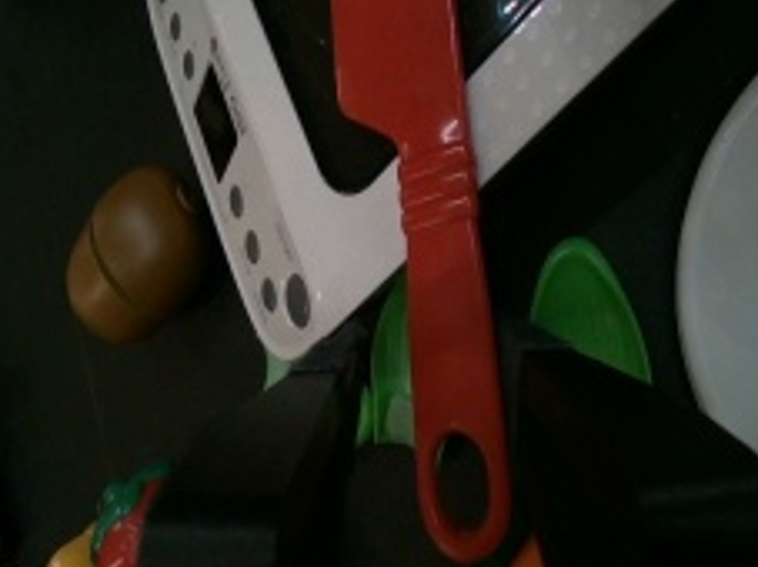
(1) the orange handle located at <452, 338> how wide
Solution: 0.9in
(2) How far away from the viewer does the white scale located at <305, 251> sit?
Solution: 6.3in
